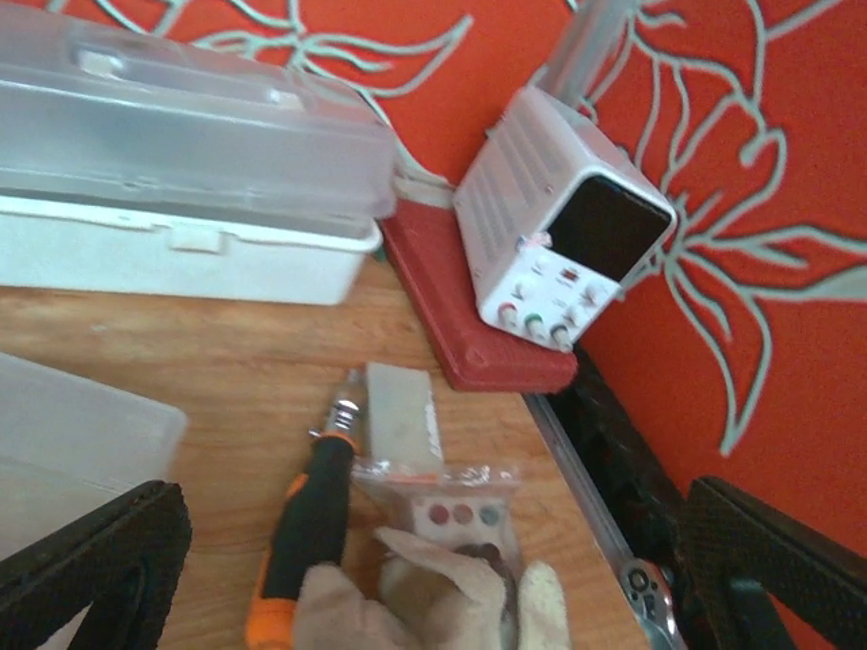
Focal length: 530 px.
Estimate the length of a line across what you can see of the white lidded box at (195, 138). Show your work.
Real span ≈ 17.6 cm
Opposite edges: (186, 295), (201, 50)
Span in the image = √((201 − 186)² + (295 − 50)²) = 245 px
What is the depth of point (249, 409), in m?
0.335
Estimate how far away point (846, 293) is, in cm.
32.1
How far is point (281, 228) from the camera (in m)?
0.363
